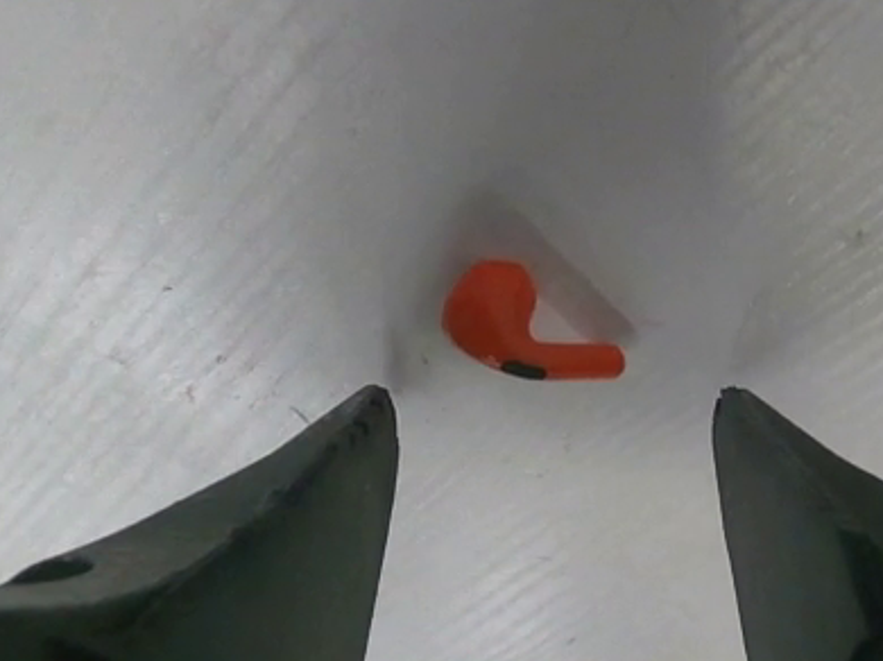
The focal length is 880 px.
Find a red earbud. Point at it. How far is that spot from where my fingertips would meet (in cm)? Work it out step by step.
Where the fingertips would meet: at (556, 403), depth ≈ 14.9 cm
Red earbud: at (494, 297), depth ≈ 13.7 cm
Forward = object depth - fingertip depth = 13.7 - 14.9 = -1.2 cm
Right of the fingertips ≈ -0.9 cm
Down from the fingertips ≈ -1.8 cm
Distance = √(forward² + right² + down²) = √((-1.2)² + (-0.9)² + (-1.8)²) = 2.3 cm
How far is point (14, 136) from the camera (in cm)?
12.9
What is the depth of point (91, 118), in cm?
12.8
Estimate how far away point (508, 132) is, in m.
0.13
